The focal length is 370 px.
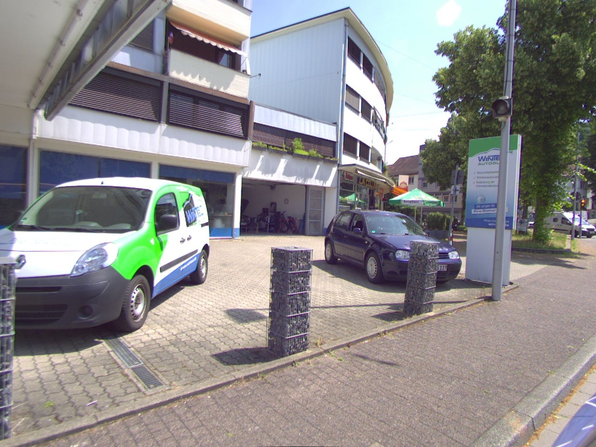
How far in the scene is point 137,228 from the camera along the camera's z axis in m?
4.44

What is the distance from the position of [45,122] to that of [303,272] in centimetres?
907

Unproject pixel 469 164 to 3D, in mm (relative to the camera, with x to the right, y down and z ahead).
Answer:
(3828, -1263, 8193)

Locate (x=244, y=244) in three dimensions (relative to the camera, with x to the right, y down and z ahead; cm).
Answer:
(-200, 75, 1399)

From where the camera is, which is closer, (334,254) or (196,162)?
(334,254)

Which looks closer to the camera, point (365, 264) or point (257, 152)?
point (365, 264)

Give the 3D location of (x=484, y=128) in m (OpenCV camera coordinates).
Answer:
(8.40, -4.14, 16.61)

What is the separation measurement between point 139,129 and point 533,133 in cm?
1639

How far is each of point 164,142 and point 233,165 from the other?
3.36 m

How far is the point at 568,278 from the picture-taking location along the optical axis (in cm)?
911

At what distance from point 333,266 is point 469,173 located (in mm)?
3721

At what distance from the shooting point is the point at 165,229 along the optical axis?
4.87 metres

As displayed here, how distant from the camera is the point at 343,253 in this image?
8.98 metres

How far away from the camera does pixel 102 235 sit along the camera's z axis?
4038 millimetres

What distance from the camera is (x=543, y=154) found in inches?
670

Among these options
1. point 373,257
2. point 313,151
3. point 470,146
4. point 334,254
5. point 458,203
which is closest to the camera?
point 373,257

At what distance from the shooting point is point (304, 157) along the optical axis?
18737mm

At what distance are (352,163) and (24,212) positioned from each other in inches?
661

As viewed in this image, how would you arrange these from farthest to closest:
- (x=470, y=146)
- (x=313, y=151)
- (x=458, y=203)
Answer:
(x=313, y=151)
(x=458, y=203)
(x=470, y=146)

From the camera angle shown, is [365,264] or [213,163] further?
[213,163]

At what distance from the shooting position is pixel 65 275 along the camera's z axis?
356 centimetres

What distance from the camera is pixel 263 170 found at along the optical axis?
17134 mm

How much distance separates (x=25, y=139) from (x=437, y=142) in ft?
124
